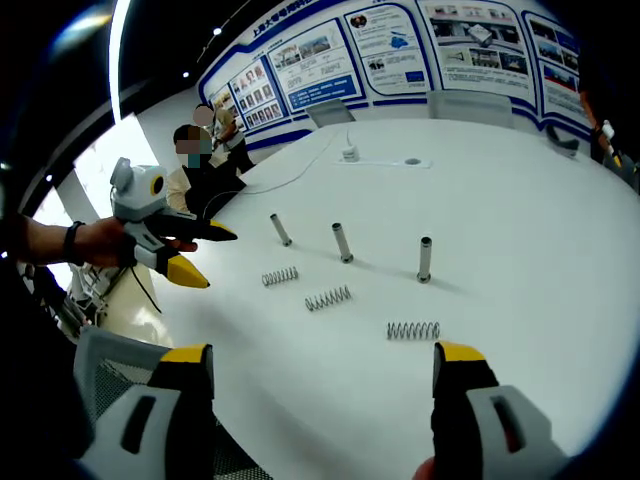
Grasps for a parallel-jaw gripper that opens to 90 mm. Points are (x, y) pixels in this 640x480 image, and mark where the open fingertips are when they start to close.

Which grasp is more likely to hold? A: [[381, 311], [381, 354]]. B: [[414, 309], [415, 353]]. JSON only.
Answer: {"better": "B", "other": "slips"}

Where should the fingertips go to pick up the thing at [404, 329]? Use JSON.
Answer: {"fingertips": [[413, 305], [413, 359]]}

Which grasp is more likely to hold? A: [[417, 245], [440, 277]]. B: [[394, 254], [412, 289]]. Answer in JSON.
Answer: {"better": "A", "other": "misses"}

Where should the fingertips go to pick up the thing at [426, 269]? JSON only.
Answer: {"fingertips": [[410, 260], [440, 262]]}

